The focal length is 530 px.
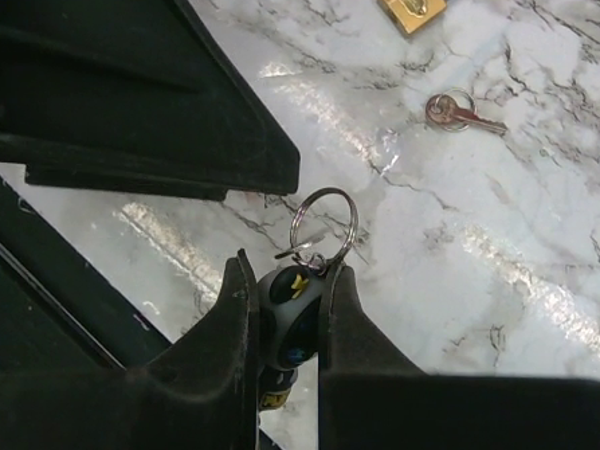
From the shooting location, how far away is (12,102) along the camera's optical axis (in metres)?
0.112

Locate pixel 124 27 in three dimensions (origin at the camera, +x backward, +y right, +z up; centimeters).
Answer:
(-12.1, -4.0, 4.5)

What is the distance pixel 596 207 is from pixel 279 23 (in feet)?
0.655

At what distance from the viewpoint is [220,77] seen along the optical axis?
131 millimetres

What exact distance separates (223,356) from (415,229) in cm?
21.1

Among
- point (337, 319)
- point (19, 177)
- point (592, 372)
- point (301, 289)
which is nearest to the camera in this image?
point (337, 319)

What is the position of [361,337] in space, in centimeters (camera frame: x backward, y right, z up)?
(-9.3, 1.1, -2.0)

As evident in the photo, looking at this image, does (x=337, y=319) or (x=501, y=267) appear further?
(x=501, y=267)

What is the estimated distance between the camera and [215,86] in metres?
0.131

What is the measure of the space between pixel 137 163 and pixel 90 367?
0.727ft

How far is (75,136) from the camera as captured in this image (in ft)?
0.386

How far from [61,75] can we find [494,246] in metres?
0.230

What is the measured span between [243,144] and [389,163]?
0.164m

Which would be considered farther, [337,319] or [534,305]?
[534,305]

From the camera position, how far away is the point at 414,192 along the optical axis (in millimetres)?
283

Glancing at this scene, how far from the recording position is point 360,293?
28.6cm

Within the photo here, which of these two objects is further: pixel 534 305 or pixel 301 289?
pixel 534 305

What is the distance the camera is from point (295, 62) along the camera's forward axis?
0.292 meters

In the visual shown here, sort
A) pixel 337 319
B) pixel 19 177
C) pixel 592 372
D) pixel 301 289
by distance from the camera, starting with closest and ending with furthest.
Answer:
pixel 337 319 < pixel 301 289 < pixel 592 372 < pixel 19 177

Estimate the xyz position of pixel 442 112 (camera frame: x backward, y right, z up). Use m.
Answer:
(-0.279, 0.077, 0.061)

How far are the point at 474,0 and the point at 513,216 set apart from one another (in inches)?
4.75

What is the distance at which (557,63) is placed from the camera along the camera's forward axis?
0.906 ft

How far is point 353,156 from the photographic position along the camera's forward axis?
287 mm
